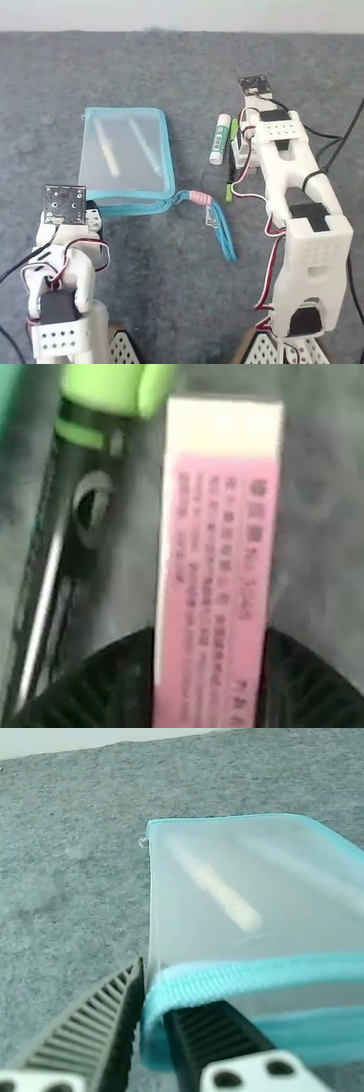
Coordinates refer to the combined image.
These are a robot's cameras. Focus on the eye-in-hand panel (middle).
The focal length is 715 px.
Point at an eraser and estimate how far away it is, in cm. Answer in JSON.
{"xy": [218, 544], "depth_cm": 10.4}
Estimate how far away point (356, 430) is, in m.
0.11
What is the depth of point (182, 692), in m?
0.11
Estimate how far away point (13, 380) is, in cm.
10.0
